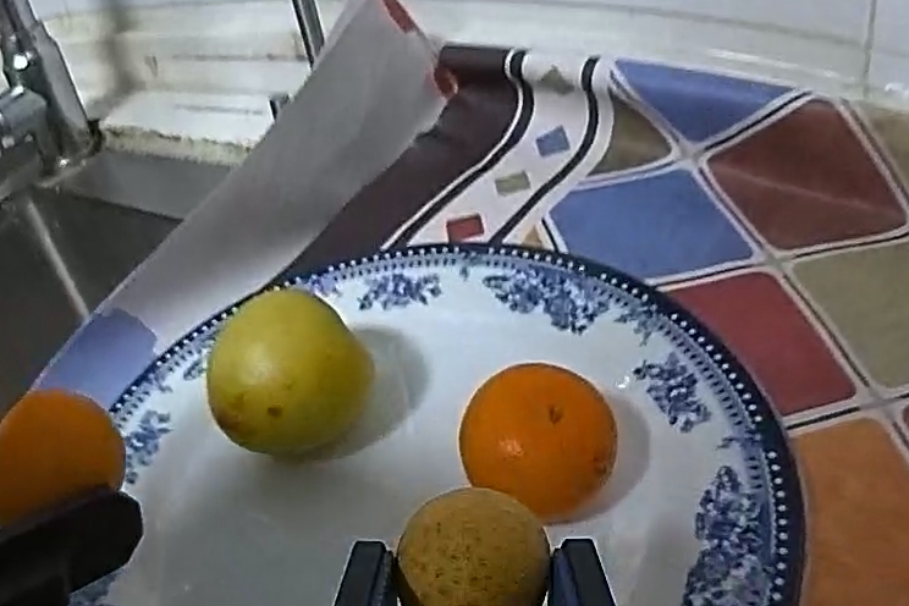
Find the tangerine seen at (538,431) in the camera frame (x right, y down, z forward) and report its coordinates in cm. (1.6, 1.8, 18.4)
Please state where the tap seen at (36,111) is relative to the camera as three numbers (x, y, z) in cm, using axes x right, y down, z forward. (-29.5, -16.7, 42.8)
